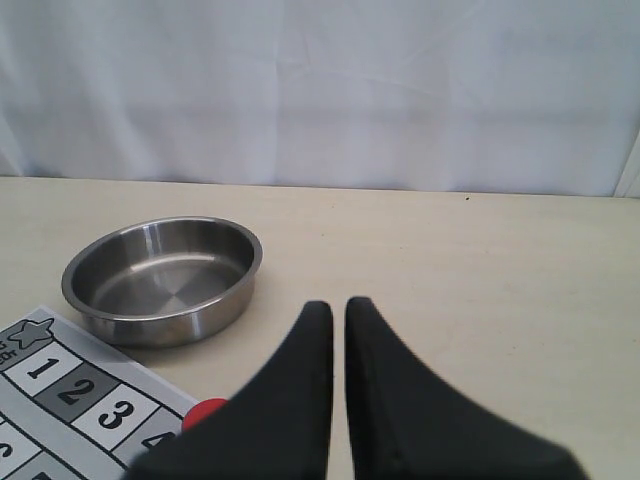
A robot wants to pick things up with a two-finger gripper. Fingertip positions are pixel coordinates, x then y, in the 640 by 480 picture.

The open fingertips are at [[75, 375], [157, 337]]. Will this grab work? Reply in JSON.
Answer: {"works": false, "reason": "off_balance"}

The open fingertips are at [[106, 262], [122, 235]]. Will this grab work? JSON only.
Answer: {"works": false, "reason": "finger_hits_object"}

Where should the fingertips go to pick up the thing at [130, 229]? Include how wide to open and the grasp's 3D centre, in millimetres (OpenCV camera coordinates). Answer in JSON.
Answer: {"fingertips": [[50, 295], [119, 283]], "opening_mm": 60, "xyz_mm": [-224, 66, 477]}

